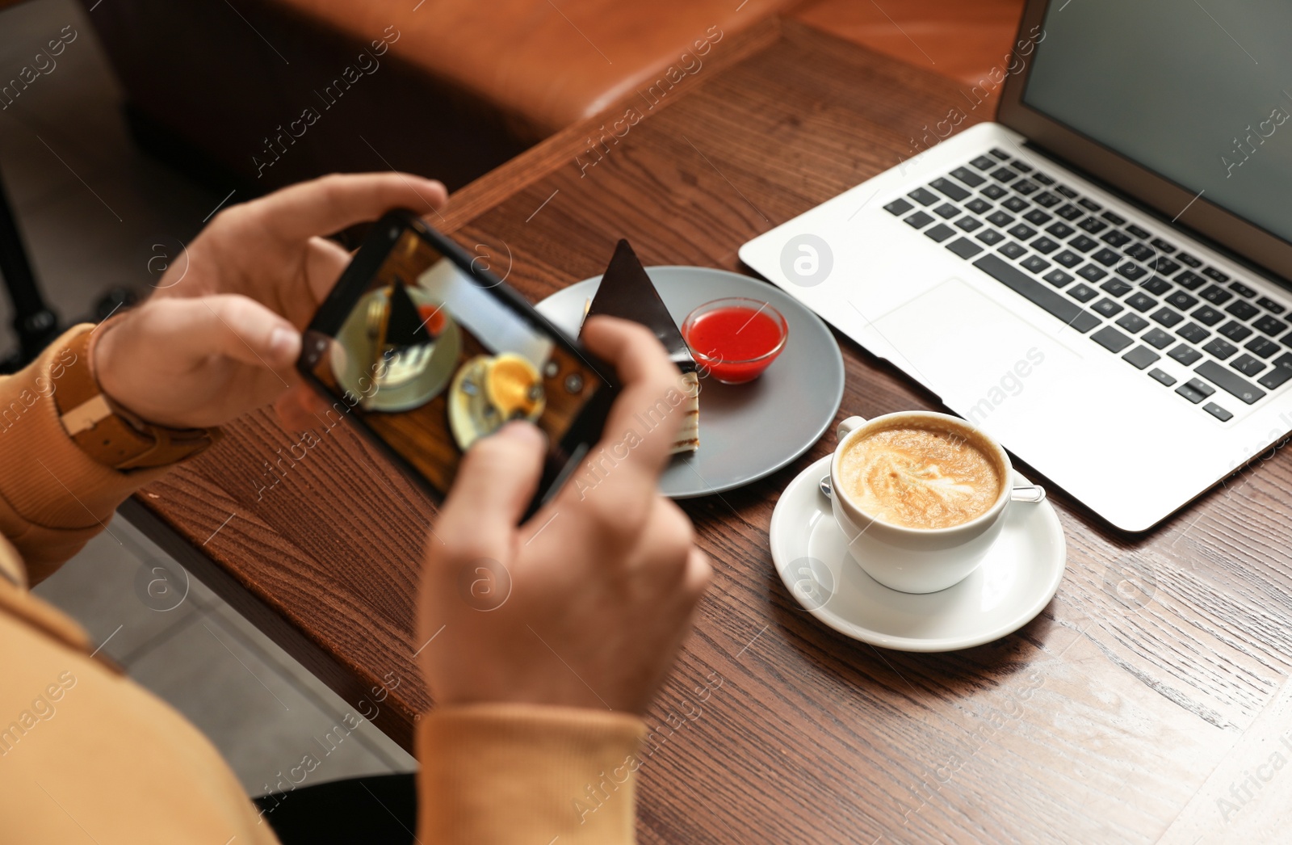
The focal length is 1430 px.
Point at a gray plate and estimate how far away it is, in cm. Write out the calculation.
Location: (749, 407)
Edges: (594, 278), (809, 446)
Span in the image = sqrt((809 - 594)^2 + (446 - 278)^2) = 273 px
Physical span ≈ 16.3 cm
Depth = focal length * physical span / span in the image = 1430 * 16.3 / 273 = 85.4 cm
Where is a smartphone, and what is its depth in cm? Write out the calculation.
Location: (447, 359)
Edges: (329, 295), (597, 437)
Span in the image = sqrt((597 - 329)^2 + (437 - 295)^2) = 303 px
Physical span ≈ 14.3 cm
Depth = focal length * physical span / span in the image = 1430 * 14.3 / 303 = 67.5 cm
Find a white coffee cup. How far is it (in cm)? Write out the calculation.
Location: (908, 543)
Edges: (858, 416), (954, 584)
Span in the image = sqrt((954 - 858)^2 + (584 - 416)^2) = 193 px
Physical span ≈ 9.8 cm
Depth = focal length * physical span / span in the image = 1430 * 9.8 / 193 = 72.6 cm
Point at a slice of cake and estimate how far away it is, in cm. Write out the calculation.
Location: (656, 318)
Edges: (617, 245), (699, 444)
Span in the image = sqrt((699 - 617)^2 + (444 - 245)^2) = 215 px
Physical span ≈ 12.3 cm
Depth = focal length * physical span / span in the image = 1430 * 12.3 / 215 = 81.8 cm
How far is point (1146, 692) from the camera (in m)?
0.706
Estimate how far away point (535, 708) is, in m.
0.583
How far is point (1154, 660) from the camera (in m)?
0.718
